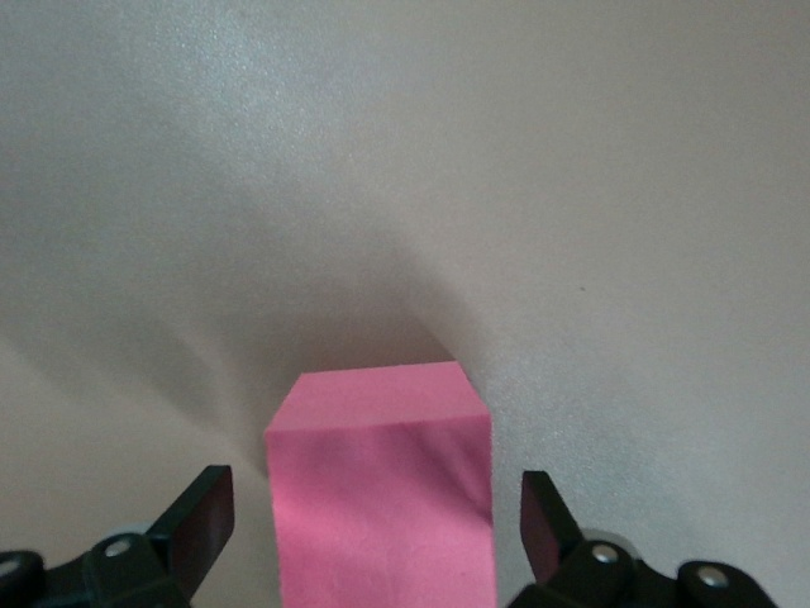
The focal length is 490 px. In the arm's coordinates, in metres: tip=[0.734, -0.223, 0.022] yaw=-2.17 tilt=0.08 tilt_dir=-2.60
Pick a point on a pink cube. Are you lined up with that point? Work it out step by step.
Pink cube: pixel (380, 487)
Spot straight below the gripper: (378, 495)
Offset right in the picture ≈ 0.001 m
Offset up in the picture ≈ 0.020 m
Picture right, in the arm's axes = (cos(yaw), sin(yaw)) = (cos(-2.17), sin(-2.17)) = (-0.564, -0.826)
Picture up, in the arm's axes = (-sin(yaw), cos(yaw)) = (0.826, -0.564)
Move = offset right · picture right + offset up · picture up = 0.001 · (-0.564, -0.826) + 0.020 · (0.826, -0.564) = (0.016, -0.012) m
New position = tip + move = (0.734, -0.223) + (0.016, -0.012) = (0.750, -0.235) m
Length of the move = √(0.016² + (-0.012)²) = 0.02000 m
Lined up (within 0.02 m)? 0.02000 ≥ 0.02, so no
